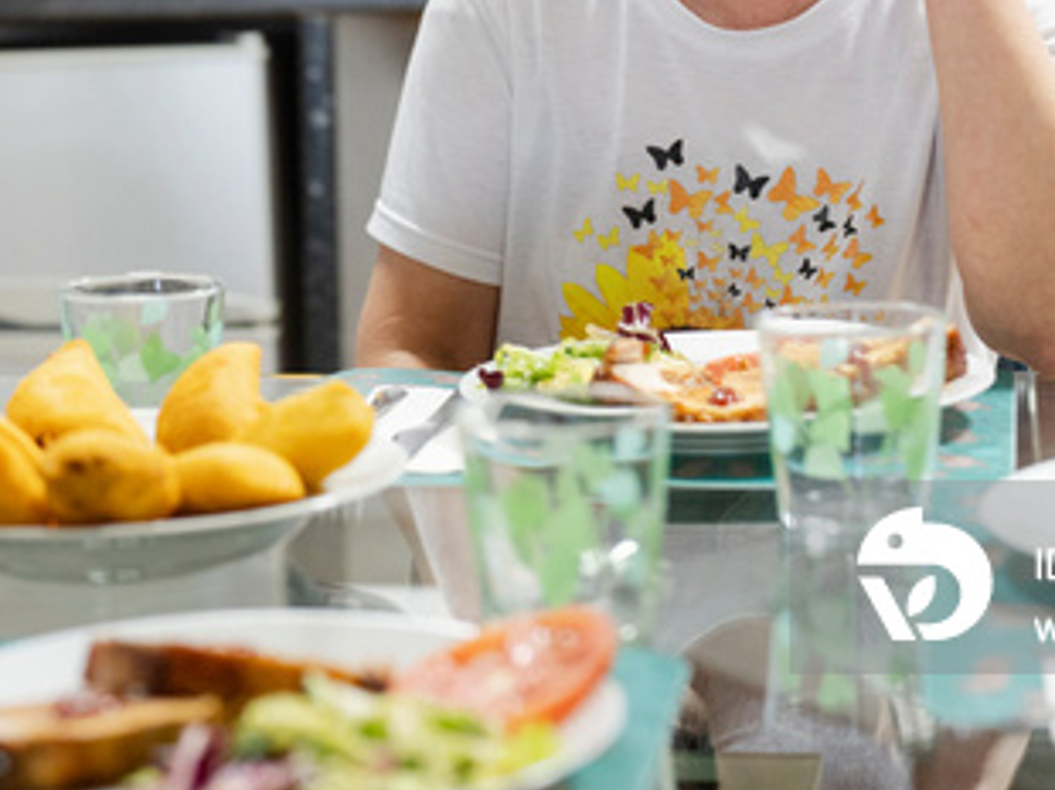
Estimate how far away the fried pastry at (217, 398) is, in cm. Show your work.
Opposite edges: (228, 342), (228, 443)
Actual span ≈ 4.7 cm
Span in pixels = 443 - 342 = 101 px
Focal length ≈ 2340 px
Distance = focal length · actual span / span in pixels = 2340 · 4.7 / 101 = 108.9 cm
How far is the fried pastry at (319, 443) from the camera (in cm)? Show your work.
Opposite edges: (352, 386), (285, 460)
Actual span ≈ 4.5 cm
Span in pixels = √((352 - 285)² + (460 - 386)²) = 100 px
Distance = focal length · actual span / span in pixels = 2340 · 4.5 / 100 = 105.3 cm
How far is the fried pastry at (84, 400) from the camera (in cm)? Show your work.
Opposite edges: (77, 339), (143, 441)
Actual span ≈ 5.7 cm
Span in pixels = √((143 - 77)² + (441 - 339)²) = 121 px
Distance = focal length · actual span / span in pixels = 2340 · 5.7 / 121 = 110.2 cm
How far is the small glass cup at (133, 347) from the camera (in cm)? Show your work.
Opposite edges: (61, 330), (223, 330)
Actual span ≈ 9.3 cm
Span in pixels = 223 - 61 = 162 px
Distance = focal length · actual span / span in pixels = 2340 · 9.3 / 162 = 134.3 cm
